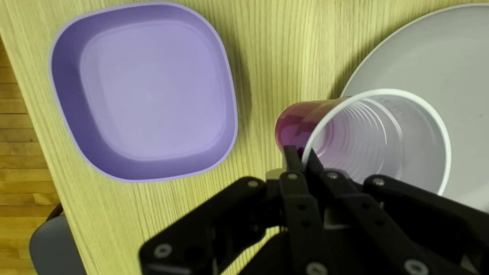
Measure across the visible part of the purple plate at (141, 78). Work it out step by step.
True size: about 18.4 cm
Edge pixels: (60, 107), (231, 77)
Size in the image = sqrt((231 - 60)^2 + (107 - 77)^2) = 174 px
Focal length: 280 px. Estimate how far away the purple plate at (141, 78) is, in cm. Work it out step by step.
Distance = focal length * true size / size in the image = 280 * 18.4 / 174 = 29.6 cm
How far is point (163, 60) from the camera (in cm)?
30.6
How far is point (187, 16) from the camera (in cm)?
29.0
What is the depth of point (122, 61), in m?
0.308
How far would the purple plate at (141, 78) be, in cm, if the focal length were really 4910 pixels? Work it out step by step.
Distance = focal length * true size / size in the image = 4910 * 18.4 / 174 = 519.2 cm
